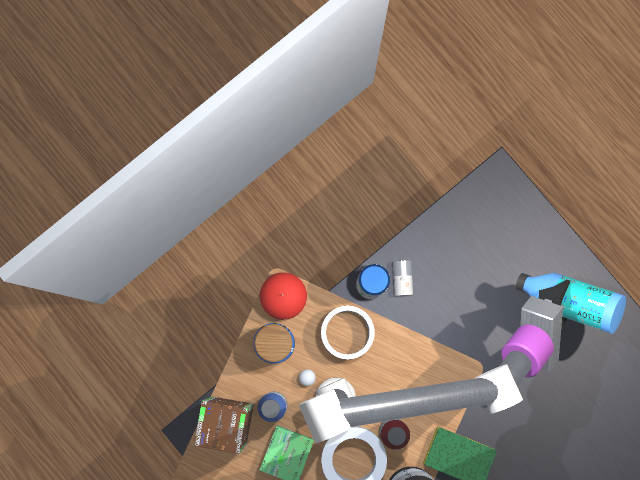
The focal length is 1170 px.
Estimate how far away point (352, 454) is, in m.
2.07
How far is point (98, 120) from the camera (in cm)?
274.7
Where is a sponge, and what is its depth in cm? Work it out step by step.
Location: (459, 456)
Opposite edges: (429, 445), (489, 469)
Size in the image = √((489 - 429)² + (469 - 445)²) = 65 px
True size ≈ 11.2 cm
Depth = focal length × true size / size in the image = 1170 × 11.2 / 65 = 201.6 cm
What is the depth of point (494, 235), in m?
2.10
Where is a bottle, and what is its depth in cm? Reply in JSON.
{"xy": [394, 434], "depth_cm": 195.9}
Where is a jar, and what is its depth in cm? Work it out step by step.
Location: (274, 343)
Opposite edges: (259, 329), (288, 357)
Size in the image = √((288 - 259)² + (357 - 329)²) = 40 px
True size ≈ 6.8 cm
Depth = focal length × true size / size in the image = 1170 × 6.8 / 40 = 198.9 cm
